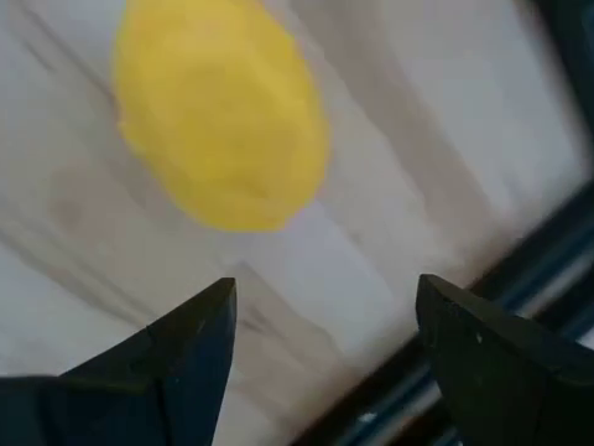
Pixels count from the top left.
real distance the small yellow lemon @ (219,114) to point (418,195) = 11 cm.
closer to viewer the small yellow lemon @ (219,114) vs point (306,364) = The small yellow lemon @ (219,114).
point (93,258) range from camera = 17 cm.
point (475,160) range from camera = 21 cm.
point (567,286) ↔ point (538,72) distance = 13 cm.
